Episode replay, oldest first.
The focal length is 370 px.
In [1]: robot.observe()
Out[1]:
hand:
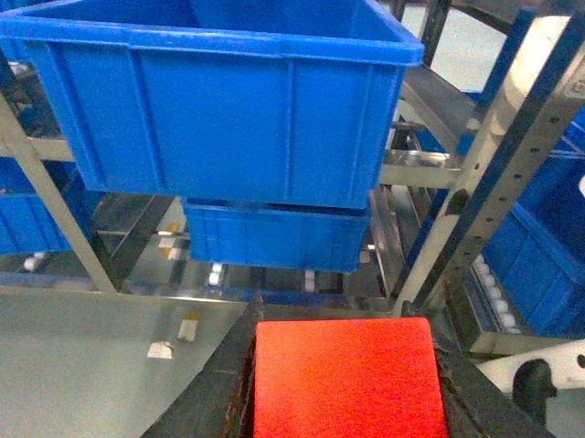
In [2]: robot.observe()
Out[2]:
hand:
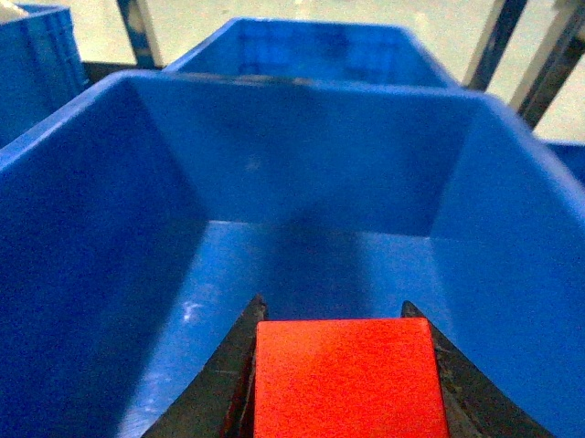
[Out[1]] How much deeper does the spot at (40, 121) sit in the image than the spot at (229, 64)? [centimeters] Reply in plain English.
Roughly 23.7 cm farther from the camera.
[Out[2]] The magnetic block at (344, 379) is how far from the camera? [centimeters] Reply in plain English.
Roughly 6.7 cm from the viewpoint.
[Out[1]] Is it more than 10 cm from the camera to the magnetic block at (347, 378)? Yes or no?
no
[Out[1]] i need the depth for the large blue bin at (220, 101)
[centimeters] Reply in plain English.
32.7 cm, roughly.
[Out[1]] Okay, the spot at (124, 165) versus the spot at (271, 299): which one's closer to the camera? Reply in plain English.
The spot at (124, 165), it seems.
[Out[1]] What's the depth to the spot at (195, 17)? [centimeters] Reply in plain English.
About 68.9 cm from the camera.
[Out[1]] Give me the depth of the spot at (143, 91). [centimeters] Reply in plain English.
That's 32.4 cm.
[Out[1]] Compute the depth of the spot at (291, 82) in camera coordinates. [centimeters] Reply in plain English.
I'd say 30.8 cm.
